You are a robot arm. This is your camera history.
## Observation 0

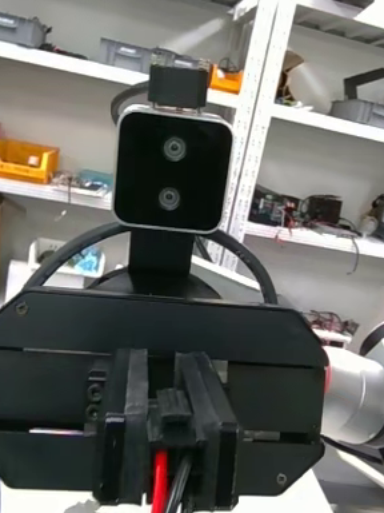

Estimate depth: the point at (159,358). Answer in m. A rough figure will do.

0.2

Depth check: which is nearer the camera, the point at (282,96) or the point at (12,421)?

point at (12,421)

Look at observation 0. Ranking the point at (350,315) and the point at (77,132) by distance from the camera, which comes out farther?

point at (350,315)

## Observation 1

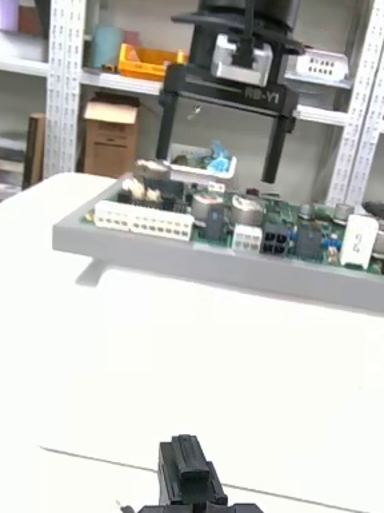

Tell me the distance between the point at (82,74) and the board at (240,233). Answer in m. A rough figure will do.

2.5

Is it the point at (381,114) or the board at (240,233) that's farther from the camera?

point at (381,114)

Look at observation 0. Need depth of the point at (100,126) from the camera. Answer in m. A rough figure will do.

2.8

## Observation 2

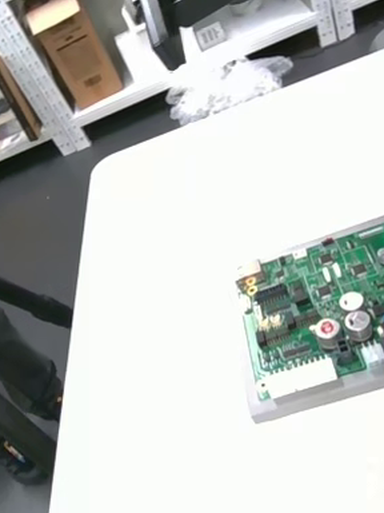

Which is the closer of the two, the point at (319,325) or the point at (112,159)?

point at (319,325)

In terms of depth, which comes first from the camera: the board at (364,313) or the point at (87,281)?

board at (364,313)

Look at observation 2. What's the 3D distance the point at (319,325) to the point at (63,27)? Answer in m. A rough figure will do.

2.4

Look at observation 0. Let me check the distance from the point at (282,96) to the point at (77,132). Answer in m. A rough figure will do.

1.1

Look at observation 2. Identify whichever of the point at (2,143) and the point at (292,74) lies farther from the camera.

point at (2,143)

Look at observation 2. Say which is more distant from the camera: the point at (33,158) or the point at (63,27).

point at (33,158)

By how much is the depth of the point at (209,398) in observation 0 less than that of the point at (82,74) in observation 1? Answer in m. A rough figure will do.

2.4

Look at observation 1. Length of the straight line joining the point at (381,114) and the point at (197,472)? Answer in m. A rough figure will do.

2.7

